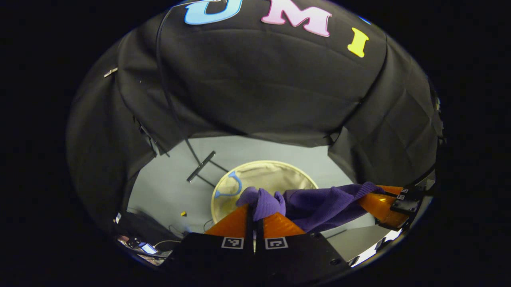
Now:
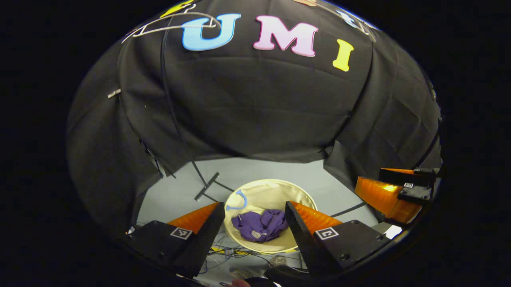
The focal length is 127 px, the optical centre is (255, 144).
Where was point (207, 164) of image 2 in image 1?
[203, 142]
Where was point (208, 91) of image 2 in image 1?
[208, 62]
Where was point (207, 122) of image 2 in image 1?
[205, 96]
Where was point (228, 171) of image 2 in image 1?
[225, 150]
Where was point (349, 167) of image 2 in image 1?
[354, 157]
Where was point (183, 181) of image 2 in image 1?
[177, 160]
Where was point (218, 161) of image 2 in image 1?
[215, 139]
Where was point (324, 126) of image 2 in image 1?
[332, 110]
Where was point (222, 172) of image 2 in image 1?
[218, 151]
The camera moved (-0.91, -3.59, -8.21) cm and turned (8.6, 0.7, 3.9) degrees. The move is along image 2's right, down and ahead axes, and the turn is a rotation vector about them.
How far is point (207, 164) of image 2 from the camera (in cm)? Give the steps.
Same point in image 1: (203, 142)
Lens distortion: small
With the camera's turn undone = (203, 142) rotated by (-8.6, -0.7, -3.9) degrees = (201, 165)
Shift in x = 201 - 207 = -6 px, too small to triangulate
Estimated depth ≈ 110.5 cm
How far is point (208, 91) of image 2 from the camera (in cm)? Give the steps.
Same point in image 1: (208, 62)
Lens distortion: too large to triangulate
Estimated depth ≈ 62.2 cm
